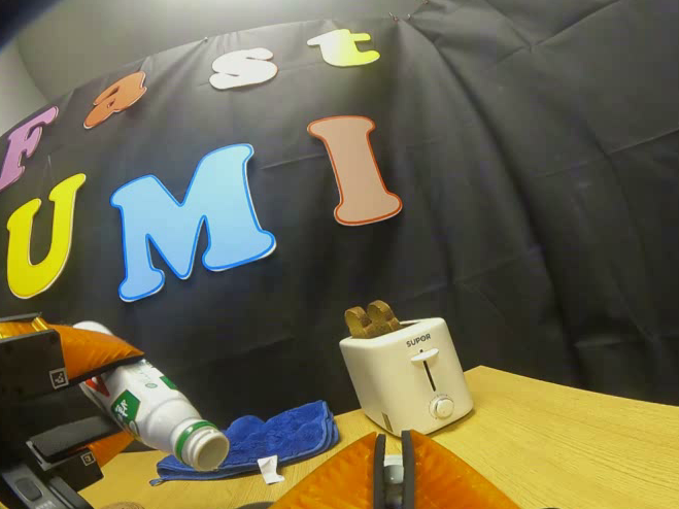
the toaster seen at (407, 378) → pixel (106, 253) length: 27.7 inches
pixel (562, 133) camera range: 18.9 inches
measured depth of the toaster seen at (407, 378): 15.4 inches
distance from camera to pixel (521, 470): 8.3 inches
camera proximity pixel (581, 122) vs pixel (355, 268): pixel (581, 122)
